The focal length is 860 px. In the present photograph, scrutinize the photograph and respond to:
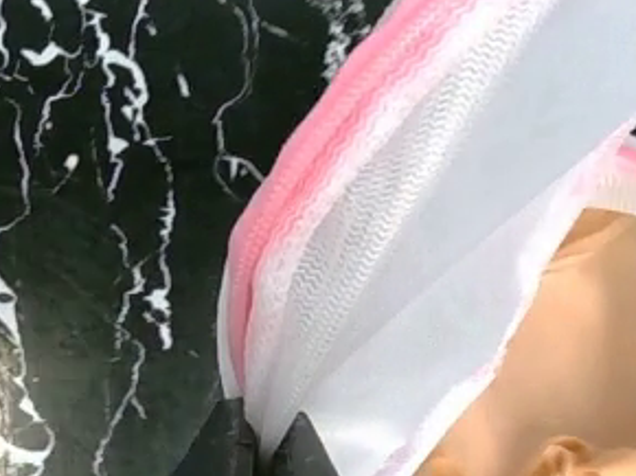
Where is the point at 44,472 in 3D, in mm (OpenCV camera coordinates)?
(-119, 102, 359)

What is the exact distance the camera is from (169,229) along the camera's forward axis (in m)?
0.38

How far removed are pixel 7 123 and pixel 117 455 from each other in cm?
15.2

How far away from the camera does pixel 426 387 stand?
0.17 metres

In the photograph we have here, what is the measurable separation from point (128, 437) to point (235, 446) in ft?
0.85

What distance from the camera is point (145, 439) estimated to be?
0.37 metres

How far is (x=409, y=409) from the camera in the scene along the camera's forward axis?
169 millimetres

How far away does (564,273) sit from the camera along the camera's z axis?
33.9 centimetres

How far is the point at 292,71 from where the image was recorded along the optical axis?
0.39 metres

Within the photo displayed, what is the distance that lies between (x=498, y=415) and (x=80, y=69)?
0.754 feet

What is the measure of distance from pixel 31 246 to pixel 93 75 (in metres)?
0.08

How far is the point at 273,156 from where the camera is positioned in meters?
0.39

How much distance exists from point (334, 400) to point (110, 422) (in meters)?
0.24

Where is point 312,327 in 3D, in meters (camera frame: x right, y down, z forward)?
(-0.001, 0.015, 0.138)

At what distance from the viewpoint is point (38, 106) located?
373 millimetres

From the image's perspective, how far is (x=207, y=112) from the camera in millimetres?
384

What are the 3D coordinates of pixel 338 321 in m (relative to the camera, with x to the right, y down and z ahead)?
(0.003, 0.014, 0.141)
